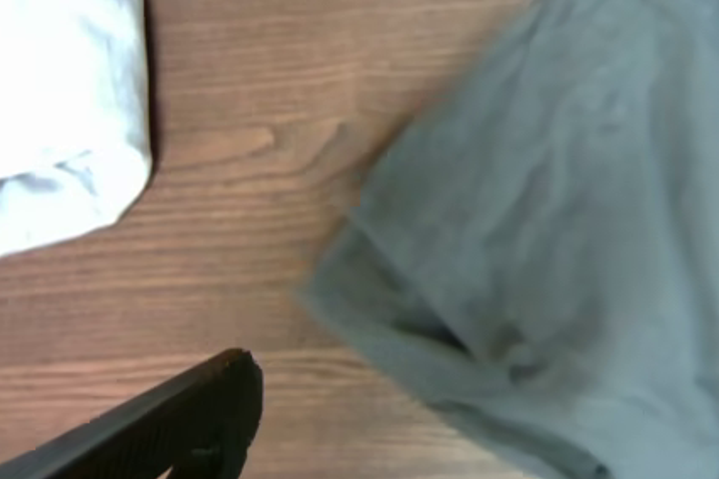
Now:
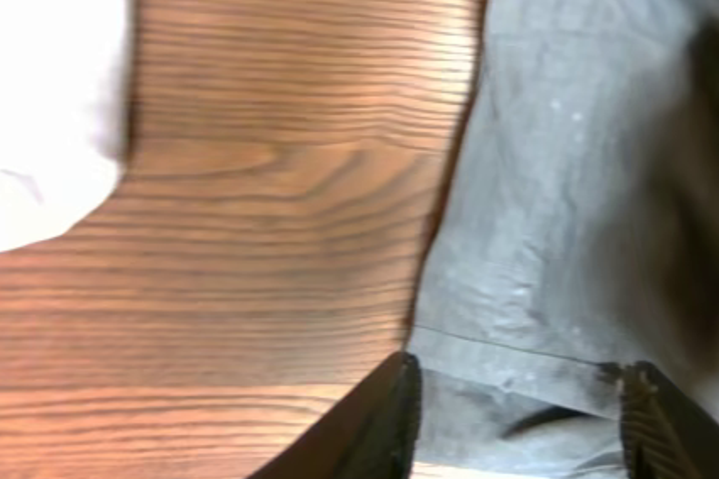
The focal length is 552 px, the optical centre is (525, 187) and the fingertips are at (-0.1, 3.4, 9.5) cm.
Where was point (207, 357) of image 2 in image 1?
[237, 325]
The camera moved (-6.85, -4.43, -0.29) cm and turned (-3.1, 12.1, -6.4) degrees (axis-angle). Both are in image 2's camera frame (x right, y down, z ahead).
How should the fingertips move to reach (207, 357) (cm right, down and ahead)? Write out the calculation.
Match in image 1: (237, 325)
Lens distortion: small
With the camera's turn undone = (237, 325) rotated by (3.1, -12.1, 6.4) degrees = (57, 268)
Shift in x = 57 - 207 = -150 px
Pixels from centre = 57 - 525 = -468 px
Depth = (focal length * move right - pixels from centre * move ahead) / shift = (552 * (-6.85) - (-468) * (-0.29)) / (-150) = (-3781.2 - 135.72) / (-150) = -3916.92 / (-150) = 26.1 cm
Right of the camera: about -15.2 cm
Down from the camera: about 8.1 cm
Offset = (right, down, depth) - fingertips = (-15.2, 8.1, 26.1) - (-0.1, 3.4, 9.5) = (-15.1, 4.7, 16.6) cm
Would closing now pinch that exact spot? no
